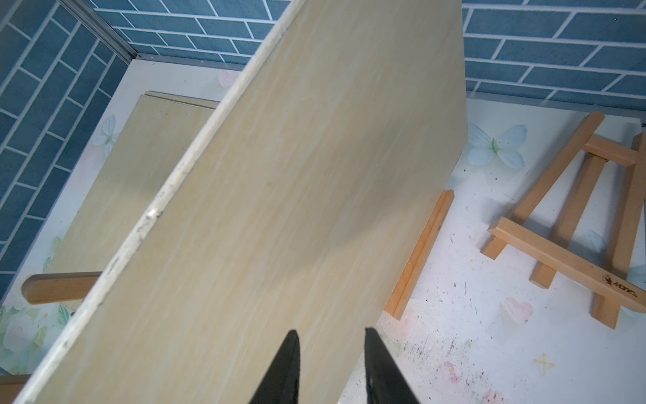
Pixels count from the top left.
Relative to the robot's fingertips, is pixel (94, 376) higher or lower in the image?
In the image, pixel (94, 376) appears lower than the robot's fingertips.
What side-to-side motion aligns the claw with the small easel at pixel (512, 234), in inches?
Maybe 10.4 in to the right.
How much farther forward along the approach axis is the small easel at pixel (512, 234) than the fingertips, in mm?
The small easel at pixel (512, 234): 214 mm.
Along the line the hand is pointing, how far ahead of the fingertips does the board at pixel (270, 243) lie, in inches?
Approx. 2.0 in.
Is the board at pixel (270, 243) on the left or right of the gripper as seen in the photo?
My answer: left.
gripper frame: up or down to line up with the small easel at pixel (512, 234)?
Go down.
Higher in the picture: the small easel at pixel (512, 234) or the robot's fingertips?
The small easel at pixel (512, 234) is higher in the picture.
